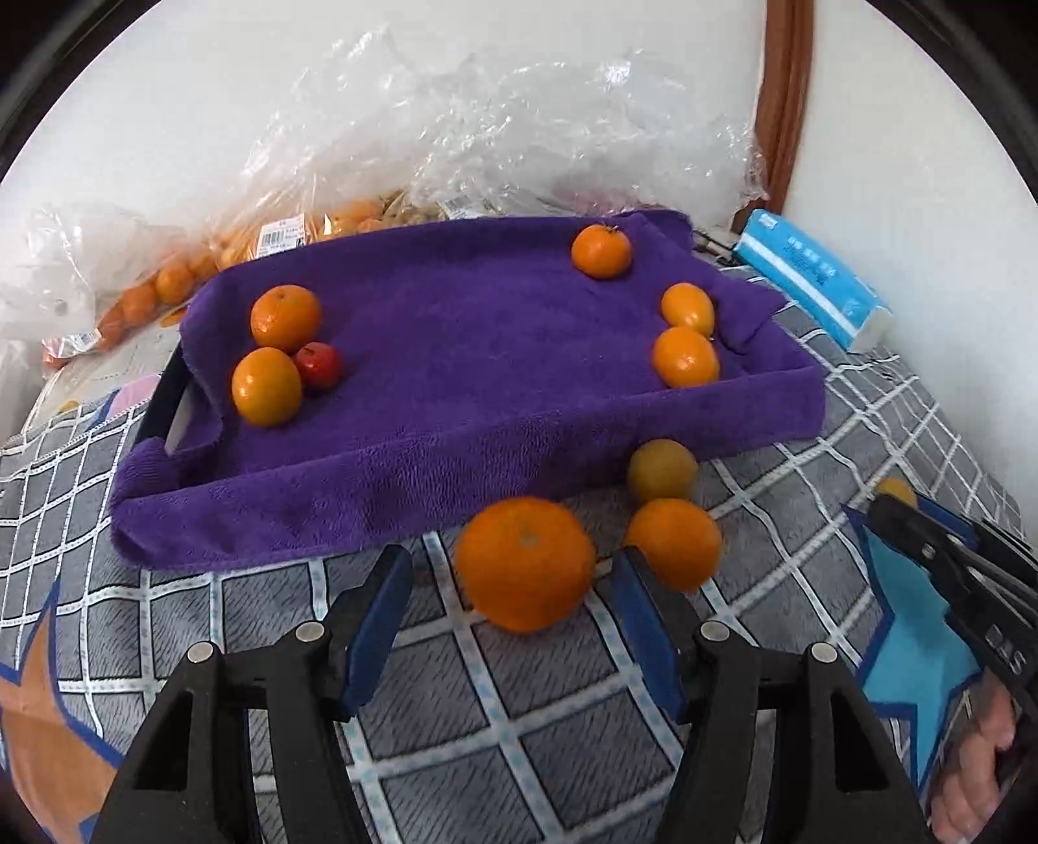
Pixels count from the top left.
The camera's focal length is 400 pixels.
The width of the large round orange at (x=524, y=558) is 37 millimetres.
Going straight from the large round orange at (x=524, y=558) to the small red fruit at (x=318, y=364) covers 127 millimetres.
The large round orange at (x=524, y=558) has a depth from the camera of 102 millimetres.
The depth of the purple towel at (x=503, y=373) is 186 millimetres.
